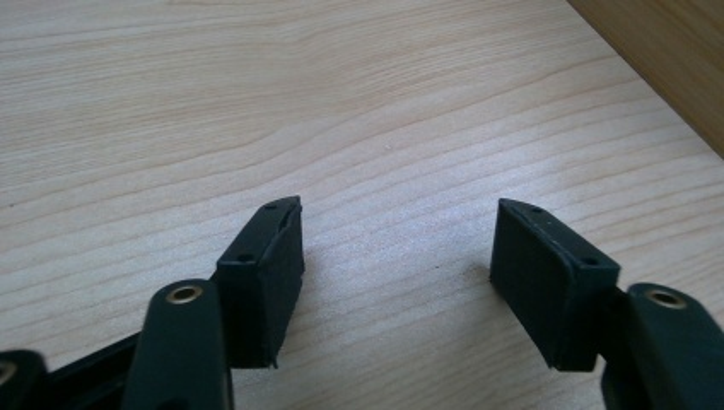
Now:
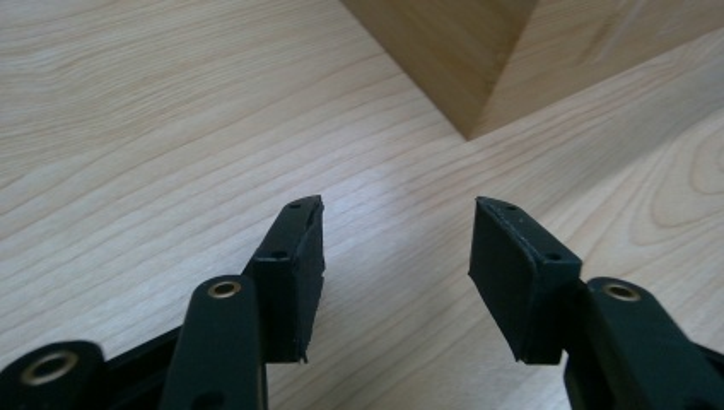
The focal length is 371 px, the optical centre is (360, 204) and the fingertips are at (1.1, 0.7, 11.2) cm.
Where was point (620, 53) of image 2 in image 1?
out of view
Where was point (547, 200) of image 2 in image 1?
out of view
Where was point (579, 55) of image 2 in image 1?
out of view
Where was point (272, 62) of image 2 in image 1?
[494, 53]
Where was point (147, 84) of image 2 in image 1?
[377, 61]
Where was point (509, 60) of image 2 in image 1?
out of view
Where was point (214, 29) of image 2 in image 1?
[436, 16]
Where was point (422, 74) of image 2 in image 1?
[674, 80]
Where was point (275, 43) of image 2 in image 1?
[497, 35]
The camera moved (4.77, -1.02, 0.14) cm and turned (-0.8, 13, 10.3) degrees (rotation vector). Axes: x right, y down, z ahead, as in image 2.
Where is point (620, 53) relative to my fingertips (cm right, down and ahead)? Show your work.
Match in image 1: out of view, so can't triangulate
Estimated depth: about 16.5 cm
Right of the camera: about 11.7 cm
Down from the camera: about -6.8 cm
Offset = (right, down, depth) - fingertips = (11.7, -6.8, 16.5) - (1.1, 0.7, 11.2) = (10.6, -7.5, 5.3) cm
Between the fingers? no
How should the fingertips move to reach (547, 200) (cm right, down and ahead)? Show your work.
Match in image 1: out of view, so can't triangulate
Estimated depth: about 13.9 cm
Right of the camera = (x - centre x) * depth / focal length = (547 - 360) * 13.9 / 371 = 7.0 cm
Down from the camera = (y - centre y) * depth / focal length = (200 - 204) * 13.9 / 371 = -0.1 cm
Offset = (right, down, depth) - fingertips = (7.0, -0.1, 13.9) - (1.1, 0.7, 11.2) = (5.9, -0.8, 2.7) cm
Between the fingers? no
